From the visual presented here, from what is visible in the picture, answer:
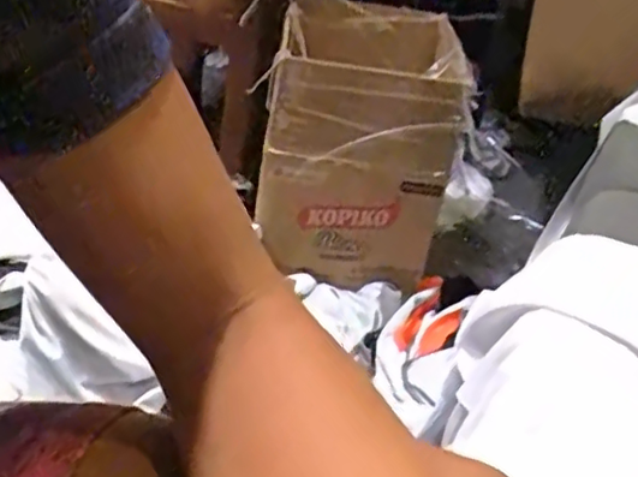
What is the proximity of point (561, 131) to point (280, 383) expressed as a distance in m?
1.019

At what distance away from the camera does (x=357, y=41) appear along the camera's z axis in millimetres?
1067

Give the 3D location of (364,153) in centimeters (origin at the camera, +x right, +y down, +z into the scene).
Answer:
(6.3, -11.8, 100.5)

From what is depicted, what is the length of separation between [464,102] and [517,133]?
450 millimetres

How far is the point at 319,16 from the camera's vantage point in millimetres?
1078

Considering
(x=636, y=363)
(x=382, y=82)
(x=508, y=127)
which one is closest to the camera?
(x=636, y=363)

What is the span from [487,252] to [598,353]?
3.226 ft

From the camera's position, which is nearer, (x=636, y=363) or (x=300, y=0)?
(x=636, y=363)

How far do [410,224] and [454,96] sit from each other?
188 mm

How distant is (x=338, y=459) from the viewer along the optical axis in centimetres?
21.5

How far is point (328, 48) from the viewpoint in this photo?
1080mm

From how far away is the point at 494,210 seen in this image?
1446mm

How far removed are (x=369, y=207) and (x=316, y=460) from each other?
2.696ft

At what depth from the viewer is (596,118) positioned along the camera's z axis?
1.006m

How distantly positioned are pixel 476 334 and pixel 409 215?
438 mm

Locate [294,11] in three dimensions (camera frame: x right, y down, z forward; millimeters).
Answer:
(-35, -332, 1062)

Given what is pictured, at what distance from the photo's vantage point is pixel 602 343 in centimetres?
47.4

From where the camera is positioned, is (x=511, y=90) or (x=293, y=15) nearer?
(x=293, y=15)

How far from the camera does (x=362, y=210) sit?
1.032 metres

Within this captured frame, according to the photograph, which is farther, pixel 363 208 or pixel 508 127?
pixel 508 127

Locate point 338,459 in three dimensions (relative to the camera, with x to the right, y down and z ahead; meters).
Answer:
(0.006, 0.065, 0.215)

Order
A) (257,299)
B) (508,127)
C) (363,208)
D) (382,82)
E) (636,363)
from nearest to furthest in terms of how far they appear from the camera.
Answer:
(257,299)
(636,363)
(382,82)
(363,208)
(508,127)

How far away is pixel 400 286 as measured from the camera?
1046 millimetres
